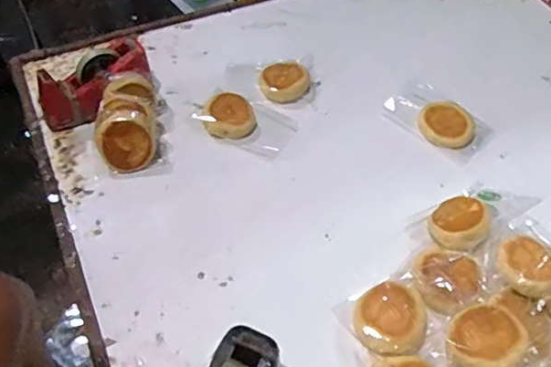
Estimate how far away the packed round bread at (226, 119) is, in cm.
100.2
